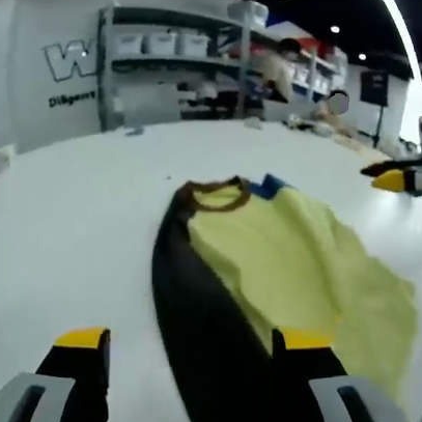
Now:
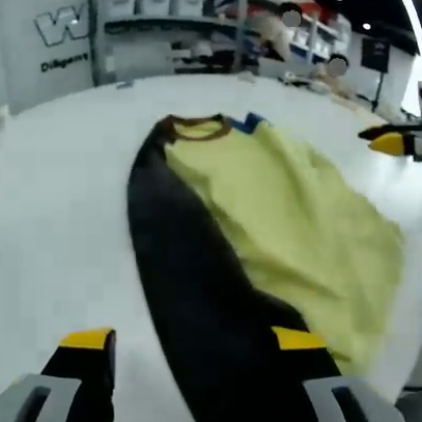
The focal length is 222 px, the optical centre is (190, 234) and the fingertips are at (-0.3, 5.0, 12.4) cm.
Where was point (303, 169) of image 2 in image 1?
[321, 237]
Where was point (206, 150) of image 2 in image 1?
[226, 222]
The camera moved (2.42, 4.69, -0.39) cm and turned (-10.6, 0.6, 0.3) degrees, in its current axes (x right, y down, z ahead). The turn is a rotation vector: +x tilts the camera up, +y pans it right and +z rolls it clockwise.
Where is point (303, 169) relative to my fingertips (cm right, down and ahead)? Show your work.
Same point in image 1: (321, 237)
Lens distortion: too large to triangulate
Depth by eye ≈ 27.3 cm
Right of the camera ≈ 15.8 cm
Down from the camera ≈ -9.2 cm
From the fingertips = (right, down, depth) − fingertips = (15.8, -9.2, 27.3) − (-0.3, 5.0, 12.4) = (16.1, -14.2, 14.9) cm
Would closing now pinch that exact spot? no
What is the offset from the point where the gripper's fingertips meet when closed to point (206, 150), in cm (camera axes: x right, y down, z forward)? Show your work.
Same point in image 1: (226, 222)
Lens distortion: too large to triangulate
Depth by eye ≈ 31.4 cm
Right of the camera ≈ 2.4 cm
Down from the camera ≈ -12.6 cm
From the fingertips = (right, down, depth) − fingertips = (2.4, -12.6, 31.4) − (-0.3, 5.0, 12.4) = (2.7, -17.6, 19.0) cm
Would closing now pinch that exact spot? no
